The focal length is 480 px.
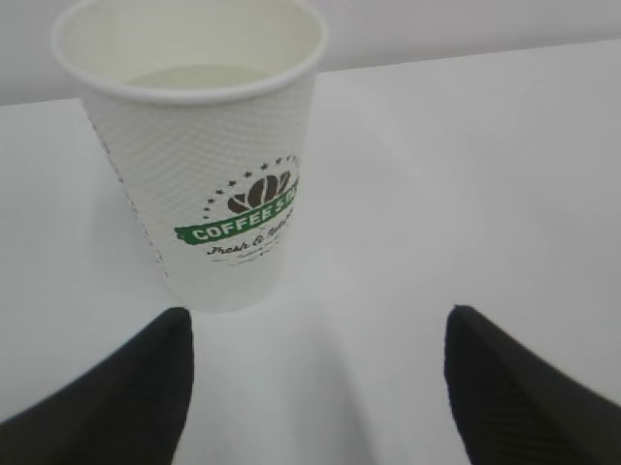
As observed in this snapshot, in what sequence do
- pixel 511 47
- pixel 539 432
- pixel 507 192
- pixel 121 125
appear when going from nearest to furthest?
pixel 539 432
pixel 121 125
pixel 507 192
pixel 511 47

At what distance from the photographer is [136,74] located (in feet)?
0.614

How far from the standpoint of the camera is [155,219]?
167 mm

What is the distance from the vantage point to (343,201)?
0.886 feet

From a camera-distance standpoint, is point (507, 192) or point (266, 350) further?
point (507, 192)

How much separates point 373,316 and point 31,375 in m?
0.140

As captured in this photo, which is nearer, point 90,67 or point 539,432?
point 539,432

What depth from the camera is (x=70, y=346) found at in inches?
7.75

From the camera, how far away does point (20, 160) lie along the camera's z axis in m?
0.287

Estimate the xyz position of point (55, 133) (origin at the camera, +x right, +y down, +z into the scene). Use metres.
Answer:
(-0.163, -0.054, 0.309)

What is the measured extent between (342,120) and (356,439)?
21.7cm

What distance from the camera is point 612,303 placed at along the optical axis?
0.733 feet

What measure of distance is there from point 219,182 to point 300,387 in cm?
8.9

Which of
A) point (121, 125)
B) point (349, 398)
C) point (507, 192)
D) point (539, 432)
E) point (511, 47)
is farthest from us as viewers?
point (511, 47)

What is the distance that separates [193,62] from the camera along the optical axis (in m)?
0.198

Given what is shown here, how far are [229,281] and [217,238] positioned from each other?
0.098 feet

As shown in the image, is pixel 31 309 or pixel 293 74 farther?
pixel 31 309

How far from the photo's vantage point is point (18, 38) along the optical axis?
0.327 m

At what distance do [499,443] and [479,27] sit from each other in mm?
424

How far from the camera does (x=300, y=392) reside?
186 mm

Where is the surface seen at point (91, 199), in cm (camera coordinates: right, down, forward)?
(-12.0, -1.0, 26.4)

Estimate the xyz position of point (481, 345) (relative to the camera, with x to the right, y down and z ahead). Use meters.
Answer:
(0.034, 0.025, 0.095)
